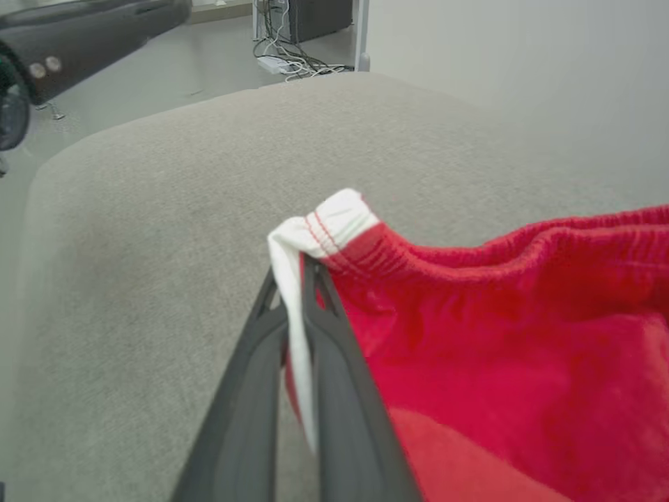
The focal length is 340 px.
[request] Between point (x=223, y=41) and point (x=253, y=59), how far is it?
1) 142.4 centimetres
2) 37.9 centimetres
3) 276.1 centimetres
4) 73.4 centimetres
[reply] 2
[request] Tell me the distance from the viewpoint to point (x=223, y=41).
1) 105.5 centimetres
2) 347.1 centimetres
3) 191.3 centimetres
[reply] 3
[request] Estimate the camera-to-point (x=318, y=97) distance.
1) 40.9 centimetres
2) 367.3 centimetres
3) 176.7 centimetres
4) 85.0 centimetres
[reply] 1
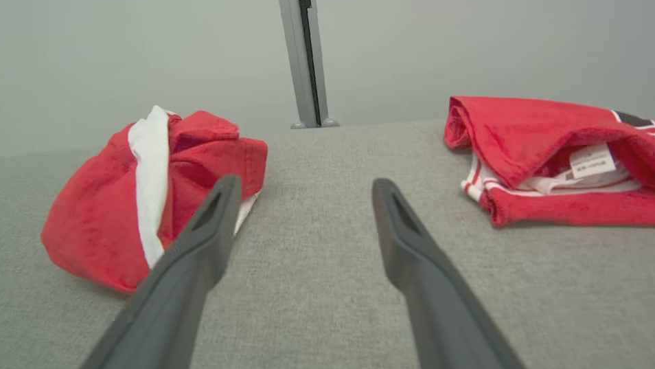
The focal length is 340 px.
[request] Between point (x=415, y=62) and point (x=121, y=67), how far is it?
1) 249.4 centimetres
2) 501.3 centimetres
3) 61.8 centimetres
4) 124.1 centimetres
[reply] 3
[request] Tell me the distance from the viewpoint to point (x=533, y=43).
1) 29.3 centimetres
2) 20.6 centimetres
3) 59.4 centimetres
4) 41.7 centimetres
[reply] 3
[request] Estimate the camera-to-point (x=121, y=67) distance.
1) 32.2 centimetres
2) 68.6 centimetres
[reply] 2
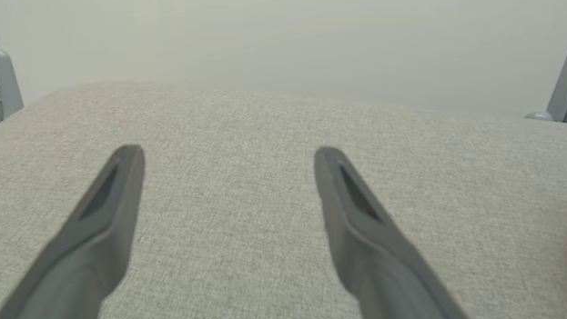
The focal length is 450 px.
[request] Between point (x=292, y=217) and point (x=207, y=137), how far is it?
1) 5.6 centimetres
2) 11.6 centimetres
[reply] 2
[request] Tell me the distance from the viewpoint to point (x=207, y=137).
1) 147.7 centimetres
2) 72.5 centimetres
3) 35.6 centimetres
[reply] 3
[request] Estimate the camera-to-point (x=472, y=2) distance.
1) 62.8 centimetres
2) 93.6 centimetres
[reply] 1
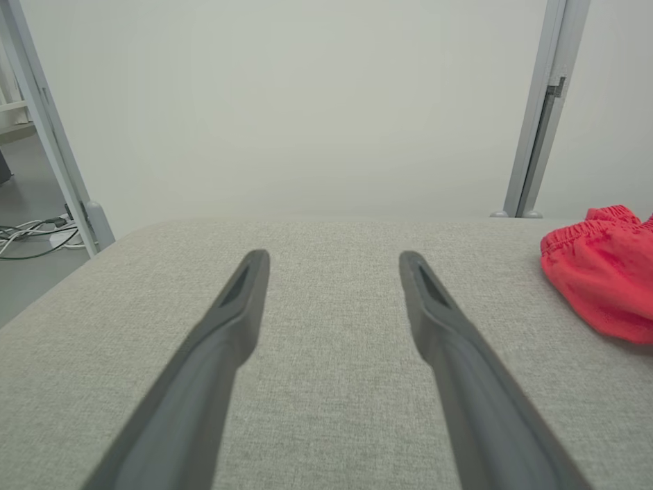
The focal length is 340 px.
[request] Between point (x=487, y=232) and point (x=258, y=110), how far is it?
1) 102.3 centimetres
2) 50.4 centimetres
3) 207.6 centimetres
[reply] 2
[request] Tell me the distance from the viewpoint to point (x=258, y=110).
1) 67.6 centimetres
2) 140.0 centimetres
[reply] 1
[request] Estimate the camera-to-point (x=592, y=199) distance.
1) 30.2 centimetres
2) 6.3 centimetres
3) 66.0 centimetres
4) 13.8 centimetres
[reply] 3
